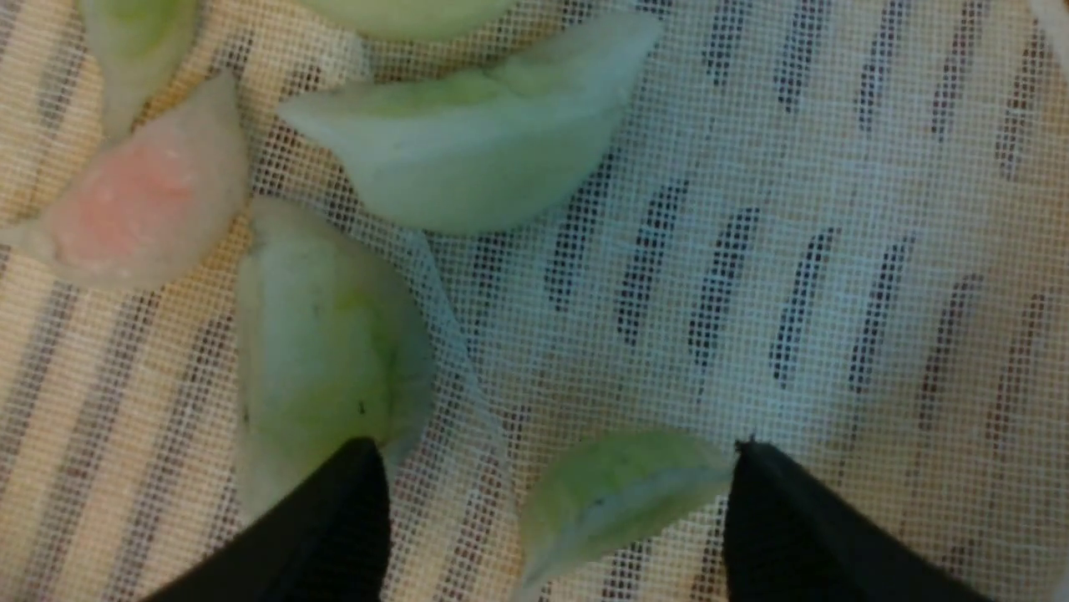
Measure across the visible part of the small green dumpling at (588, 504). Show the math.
Physical size: about 3.7 cm
Endpoints: (521, 541), (707, 441)
Size in pixels = sqrt((707 - 521)^2 + (541 - 441)^2) = 211 px
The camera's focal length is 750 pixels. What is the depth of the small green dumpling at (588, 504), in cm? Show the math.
Depth = focal length * physical size / size in pixels = 750 * 3.7 / 211 = 13.2 cm
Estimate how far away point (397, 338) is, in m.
0.12
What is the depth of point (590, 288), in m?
0.14
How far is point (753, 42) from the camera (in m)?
0.14
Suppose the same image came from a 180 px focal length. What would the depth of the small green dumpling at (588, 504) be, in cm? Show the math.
Depth = focal length * physical size / size in pixels = 180 * 3.7 / 211 = 3.2 cm
